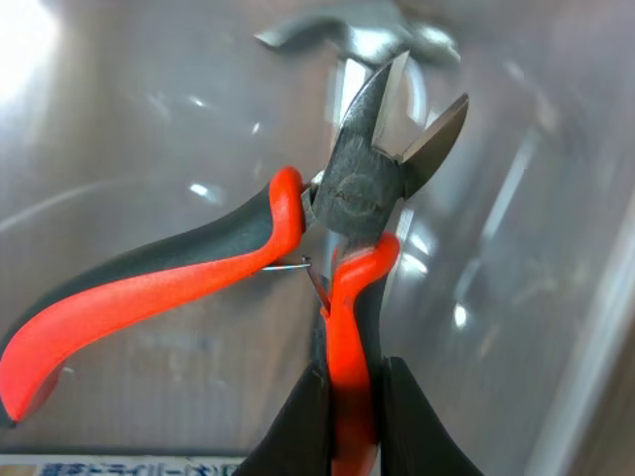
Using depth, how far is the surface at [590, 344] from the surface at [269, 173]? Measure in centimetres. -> 19.9 centimetres.
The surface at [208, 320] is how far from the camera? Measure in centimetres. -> 18.0 centimetres.
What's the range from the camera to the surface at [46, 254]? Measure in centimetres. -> 16.2 centimetres.
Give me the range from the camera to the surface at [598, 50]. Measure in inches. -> 7.3 inches.
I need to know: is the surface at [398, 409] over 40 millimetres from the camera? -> Yes.
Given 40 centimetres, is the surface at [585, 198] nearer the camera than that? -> Yes.
